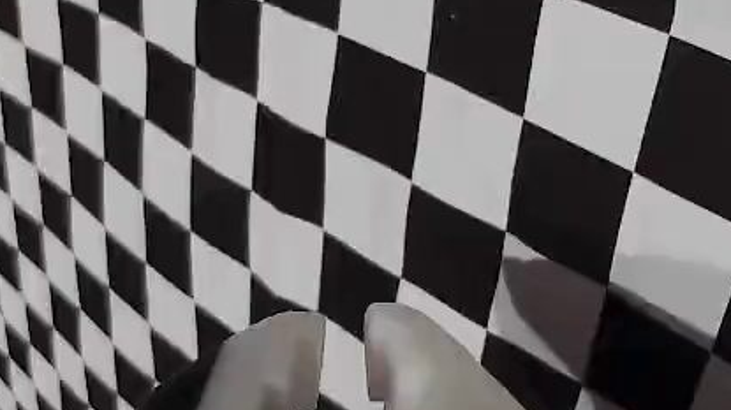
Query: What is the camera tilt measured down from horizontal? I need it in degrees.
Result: 41
